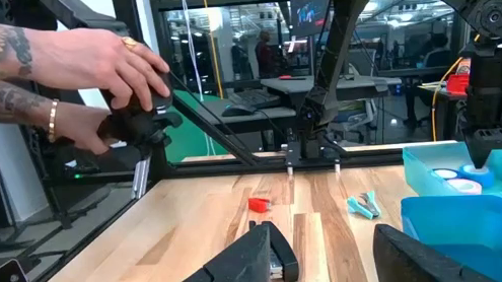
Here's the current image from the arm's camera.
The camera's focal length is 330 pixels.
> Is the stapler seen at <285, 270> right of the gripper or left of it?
The stapler seen at <285, 270>? left.
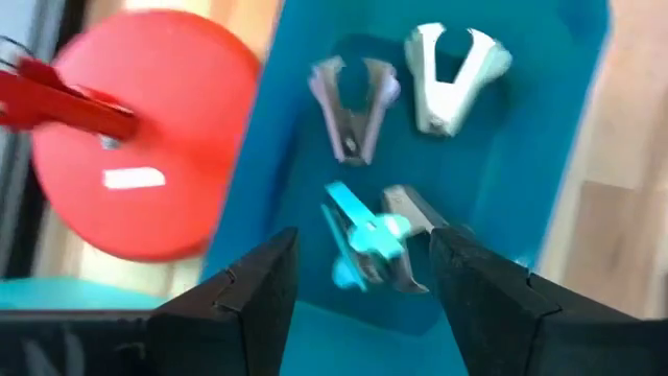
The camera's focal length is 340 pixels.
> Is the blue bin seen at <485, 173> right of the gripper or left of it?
The blue bin seen at <485, 173>? right.
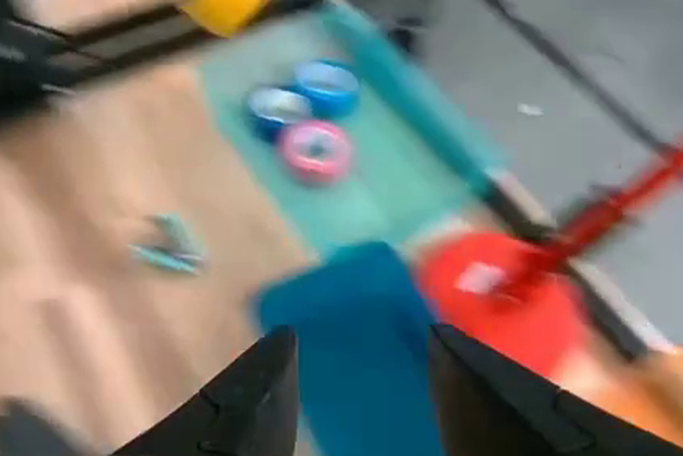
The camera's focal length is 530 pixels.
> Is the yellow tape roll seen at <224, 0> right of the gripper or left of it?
The yellow tape roll seen at <224, 0>? left.
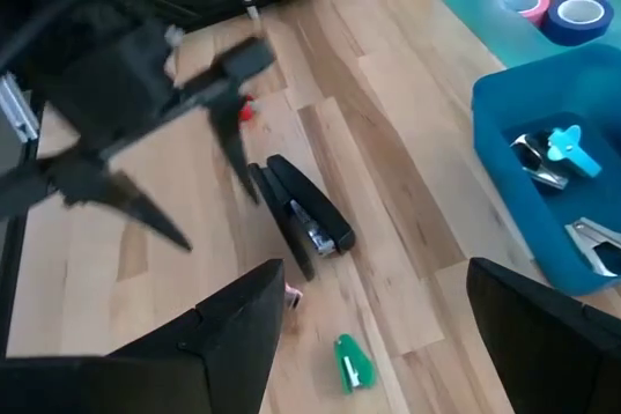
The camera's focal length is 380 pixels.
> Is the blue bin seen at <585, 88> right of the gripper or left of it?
The blue bin seen at <585, 88>? right.
